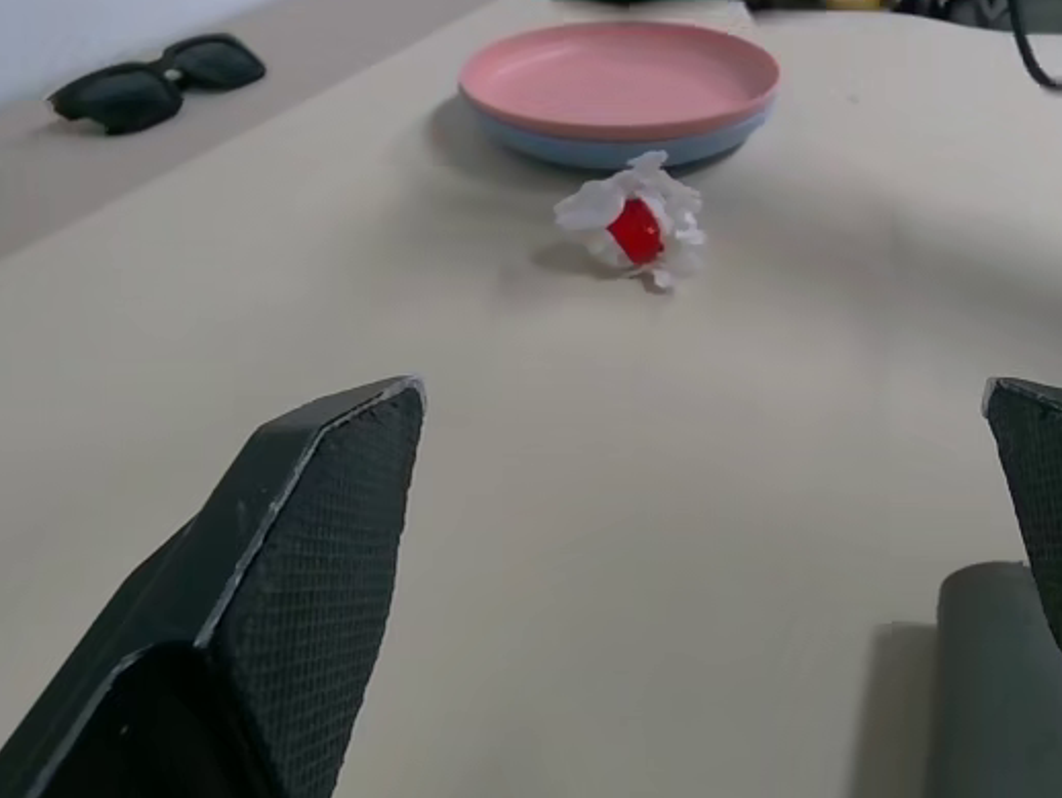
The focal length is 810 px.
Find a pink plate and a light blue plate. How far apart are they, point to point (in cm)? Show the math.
Pink plate: pixel (700, 83), depth ≈ 51.7 cm
Light blue plate: pixel (581, 154), depth ≈ 41.6 cm
Offset across the image ≈ 9.8 cm
Depth offset = 51.7 − 41.6 = 10.1 cm
Straight-line distance = √(offset across the image² + depth offset²) = √(9.8² + 10.1²) = 14.1 cm
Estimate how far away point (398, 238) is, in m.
0.38
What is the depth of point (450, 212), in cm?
40.3
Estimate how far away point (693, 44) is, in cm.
53.7
